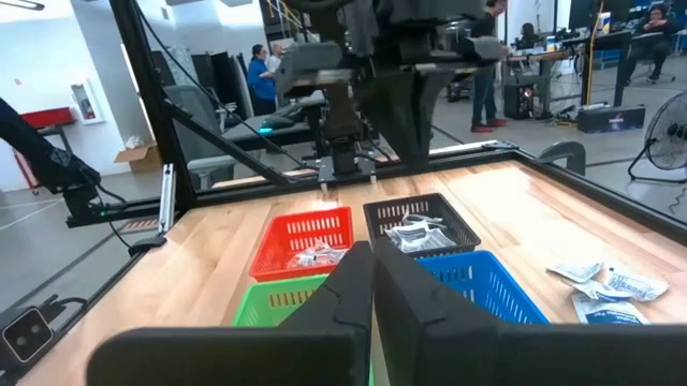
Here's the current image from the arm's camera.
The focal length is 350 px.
Operator: Is it necessary for the black tray at <384, 212> to move right to become aligned with the motionless gripper? Reply YES or NO.
Robot: NO
Operator: Gripper needs clearance from the green tray at <273, 298>. Right or left?
Robot: Right
Operator: Would the red tray at <296, 229> come within reach after the fingertips travel 7 inches straight toward it? Reply YES or NO.
Robot: NO
Operator: What vertical direction in the picture is the green tray at <273, 298> from the red tray at <296, 229>, up or down?
Robot: Down
